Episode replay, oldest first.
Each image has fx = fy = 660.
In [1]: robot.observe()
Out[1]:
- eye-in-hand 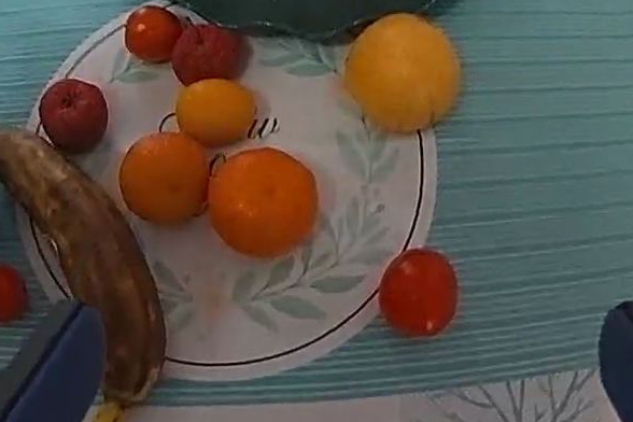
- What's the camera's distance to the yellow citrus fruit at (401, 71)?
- Roughly 28.5 centimeters from the viewpoint.
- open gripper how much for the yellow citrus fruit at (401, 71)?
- Around 5.1 centimeters across.
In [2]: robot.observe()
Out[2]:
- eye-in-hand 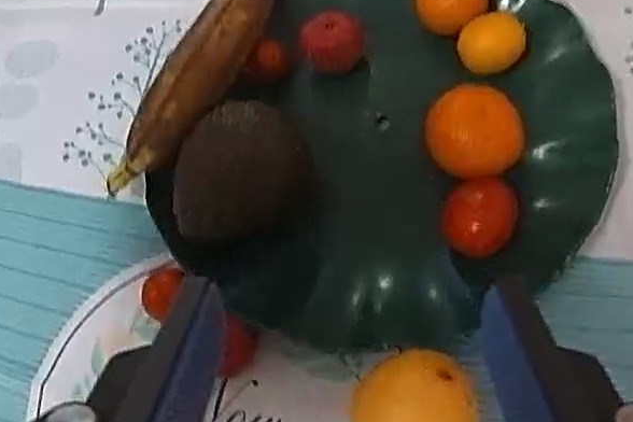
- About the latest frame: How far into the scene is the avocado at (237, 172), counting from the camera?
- Its depth is about 28.3 centimeters.
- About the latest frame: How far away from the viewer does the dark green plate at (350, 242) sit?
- Depth: 31.2 centimeters.
